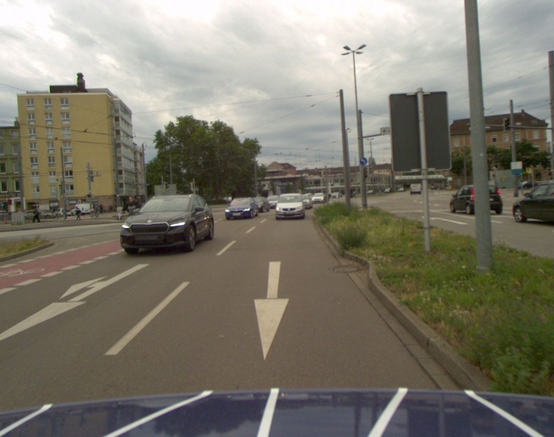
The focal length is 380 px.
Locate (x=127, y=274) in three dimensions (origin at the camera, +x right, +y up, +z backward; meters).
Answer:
(-3.21, -1.20, -8.21)

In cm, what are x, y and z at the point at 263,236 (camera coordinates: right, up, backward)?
(-51, -68, -1469)

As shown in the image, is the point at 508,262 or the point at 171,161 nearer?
the point at 508,262

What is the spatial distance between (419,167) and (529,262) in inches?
112

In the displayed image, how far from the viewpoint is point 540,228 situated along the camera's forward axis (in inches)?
519

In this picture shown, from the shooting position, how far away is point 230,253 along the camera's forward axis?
34.7 ft

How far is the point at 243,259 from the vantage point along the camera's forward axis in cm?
969

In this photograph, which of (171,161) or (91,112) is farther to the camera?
(171,161)

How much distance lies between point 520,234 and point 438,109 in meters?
6.43

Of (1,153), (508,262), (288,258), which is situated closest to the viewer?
(508,262)

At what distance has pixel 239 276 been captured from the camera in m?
7.72

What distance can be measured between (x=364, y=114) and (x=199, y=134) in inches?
2154

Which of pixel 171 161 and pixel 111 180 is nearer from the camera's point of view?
pixel 111 180

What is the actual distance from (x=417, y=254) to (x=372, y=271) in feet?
5.68

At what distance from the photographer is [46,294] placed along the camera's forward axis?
6.82 m

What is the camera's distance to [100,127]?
71.0 metres

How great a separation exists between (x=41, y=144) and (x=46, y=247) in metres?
68.1

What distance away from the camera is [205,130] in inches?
3039

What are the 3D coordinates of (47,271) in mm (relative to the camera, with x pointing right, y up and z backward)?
(-5439, -1248, -9025)

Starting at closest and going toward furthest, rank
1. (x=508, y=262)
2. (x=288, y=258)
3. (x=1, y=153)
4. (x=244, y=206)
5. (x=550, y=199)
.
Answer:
(x=508, y=262) → (x=288, y=258) → (x=550, y=199) → (x=244, y=206) → (x=1, y=153)

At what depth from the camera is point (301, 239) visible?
45.0 feet

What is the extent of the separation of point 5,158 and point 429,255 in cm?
8142

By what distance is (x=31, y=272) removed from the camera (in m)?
9.04
